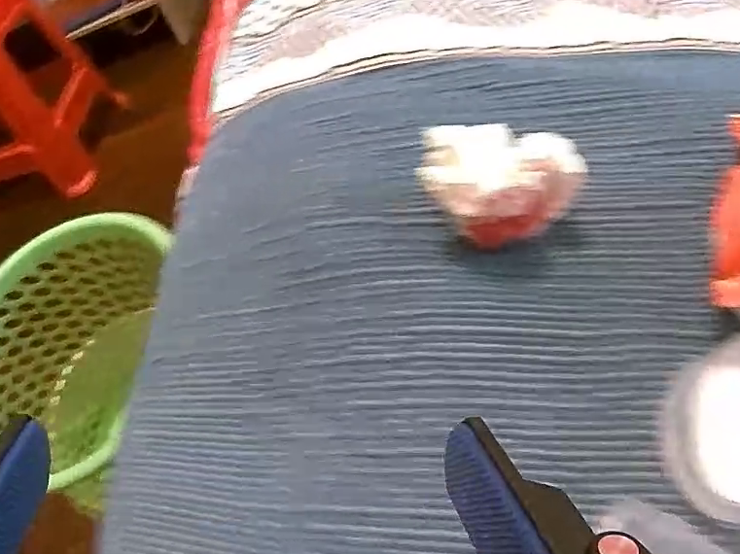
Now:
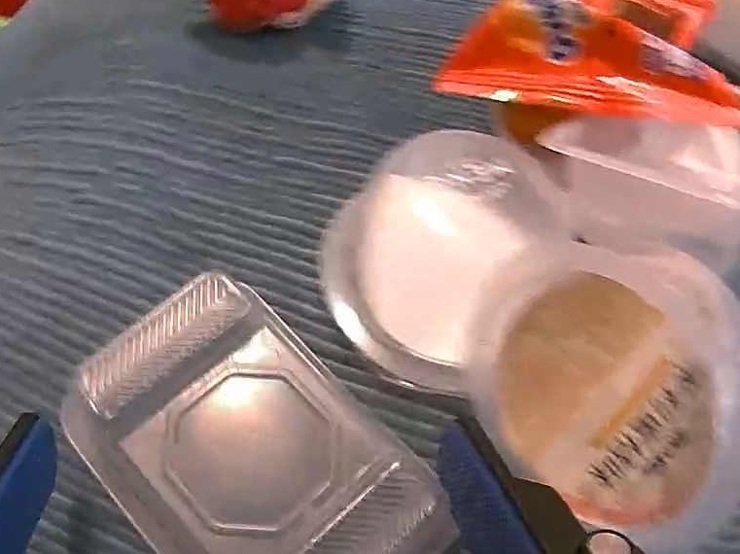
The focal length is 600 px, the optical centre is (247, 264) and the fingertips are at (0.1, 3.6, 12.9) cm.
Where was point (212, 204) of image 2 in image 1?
[566, 436]
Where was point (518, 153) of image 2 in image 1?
out of view
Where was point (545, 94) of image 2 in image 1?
out of view
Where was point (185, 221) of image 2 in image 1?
[554, 458]
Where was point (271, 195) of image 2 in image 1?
[607, 413]
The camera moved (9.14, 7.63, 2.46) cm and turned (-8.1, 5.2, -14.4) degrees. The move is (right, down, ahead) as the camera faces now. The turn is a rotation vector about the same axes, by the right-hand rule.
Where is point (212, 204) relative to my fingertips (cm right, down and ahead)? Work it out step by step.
Same point in image 1: (566, 436)
Lens distortion: too large to triangulate
Depth by eye ≈ 17.8 cm
Right of the camera = (x − centre x) × depth / focal length = (212 − 247) × 17.8 / 600 = -1.0 cm
Down from the camera = (y − centre y) × depth / focal length = (204 − 264) × 17.8 / 600 = -1.8 cm
From the fingertips = (right, down, depth) − fingertips = (-1.0, -1.8, 17.8) − (0.1, 3.6, 12.9) = (-1.1, -5.4, 4.9) cm
Between the fingers? no
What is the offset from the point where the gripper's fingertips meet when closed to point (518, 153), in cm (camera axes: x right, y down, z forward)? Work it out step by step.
Same point in image 1: out of view, so can't triangulate
Depth by eye ≈ 13.8 cm
Right of the camera ≈ 6.8 cm
Down from the camera ≈ -2.8 cm
From the fingertips = (right, down, depth) − fingertips = (6.8, -2.8, 13.8) − (0.1, 3.6, 12.9) = (6.7, -6.4, 0.9) cm
Between the fingers? no
